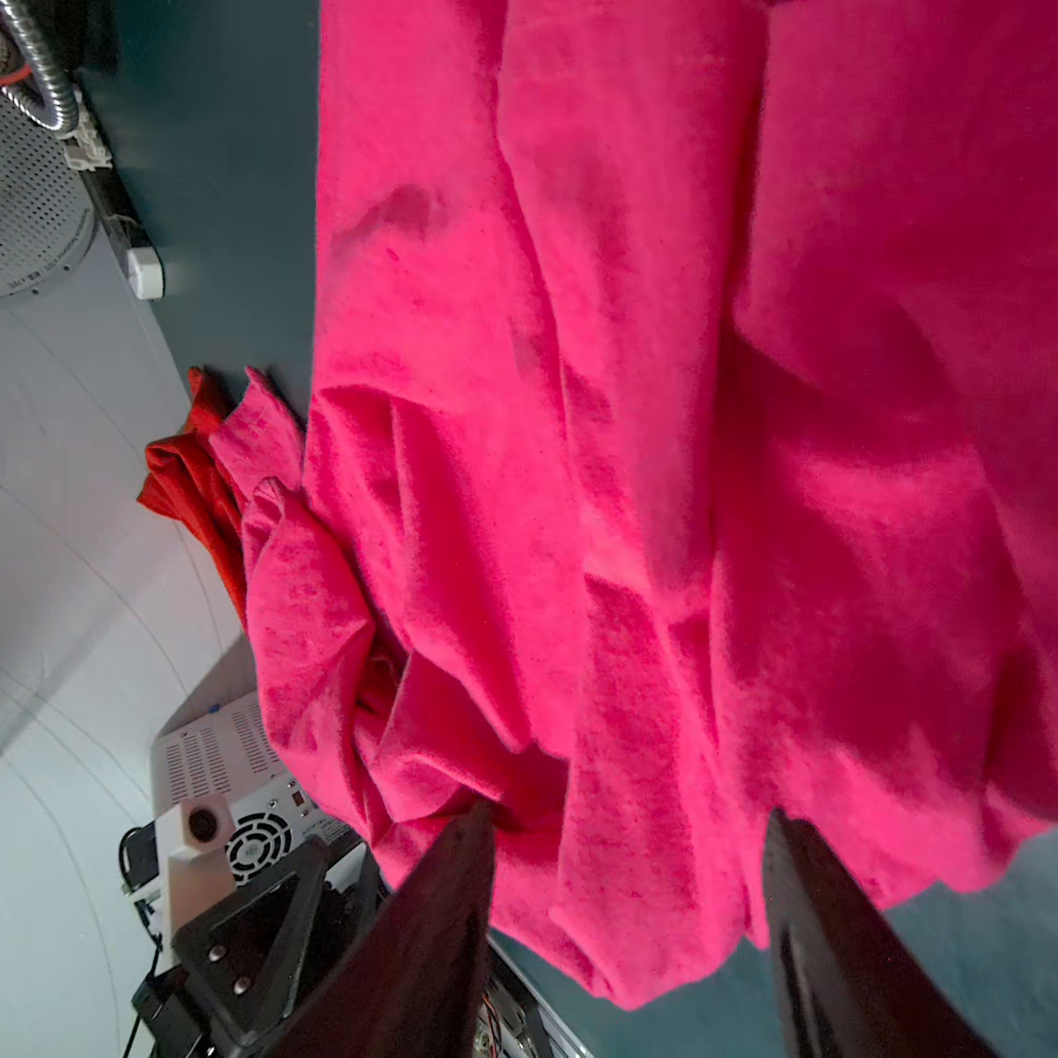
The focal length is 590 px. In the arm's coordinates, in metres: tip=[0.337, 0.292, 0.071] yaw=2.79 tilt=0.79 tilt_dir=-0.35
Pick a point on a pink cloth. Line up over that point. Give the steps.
Pink cloth: pixel (869, 468)
Where the gripper would land: (724, 745)
Gap right in the image ≈ 0.011 m
Gap up in the image ≈ 0.052 m
Image right, in the arm's axes = (cos(yaw), sin(yaw)) = (cos(2.79), sin(2.79)) = (-0.939, 0.344)
Image up, in the arm's axes = (-sin(yaw), cos(yaw)) = (-0.344, -0.939)
Move = gap right × image right + gap up × image up = 0.011 × (-0.939, 0.344) + 0.052 × (-0.344, -0.939) = (-0.028, -0.045) m
Target = tip + move = (0.337, 0.292) + (-0.028, -0.045) = (0.309, 0.247) m
Distance to move = √((-0.028)² + (-0.045)²) = 0.053 m
Already lined up (within 0.02 m)? 0.053 ≥ 0.02, so no
